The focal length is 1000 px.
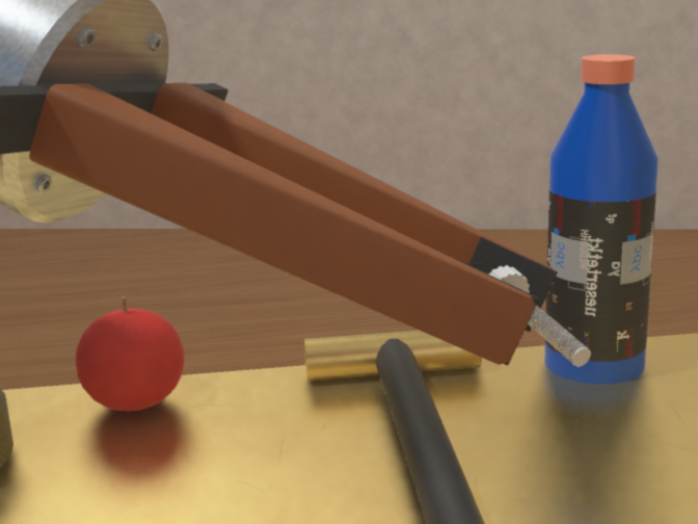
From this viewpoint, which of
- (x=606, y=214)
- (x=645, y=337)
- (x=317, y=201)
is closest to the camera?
(x=317, y=201)

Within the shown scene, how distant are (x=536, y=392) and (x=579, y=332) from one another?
0.147ft

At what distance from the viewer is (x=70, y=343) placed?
107.18 inches

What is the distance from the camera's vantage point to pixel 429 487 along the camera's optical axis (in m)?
0.465

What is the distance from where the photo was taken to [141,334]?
57.6cm

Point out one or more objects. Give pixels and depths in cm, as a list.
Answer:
- bottle (602,227): 57.9 cm
- hammer (407,408): 53.8 cm

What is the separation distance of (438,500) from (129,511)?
156 millimetres

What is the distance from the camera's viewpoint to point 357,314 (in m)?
2.849

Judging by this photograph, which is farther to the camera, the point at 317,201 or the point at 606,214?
the point at 606,214

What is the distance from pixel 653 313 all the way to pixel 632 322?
228.0 cm

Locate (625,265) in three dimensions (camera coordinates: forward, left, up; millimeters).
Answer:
(587, -163, -2)

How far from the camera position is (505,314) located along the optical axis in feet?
0.737

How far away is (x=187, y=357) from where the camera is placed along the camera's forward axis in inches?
102.65

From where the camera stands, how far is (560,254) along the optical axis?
0.601 metres

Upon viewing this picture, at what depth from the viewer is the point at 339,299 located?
2966mm

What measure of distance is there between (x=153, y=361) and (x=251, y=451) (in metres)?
0.080

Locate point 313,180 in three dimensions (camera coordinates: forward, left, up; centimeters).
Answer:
(27.3, 1.0, 2.2)

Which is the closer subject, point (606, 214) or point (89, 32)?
point (89, 32)
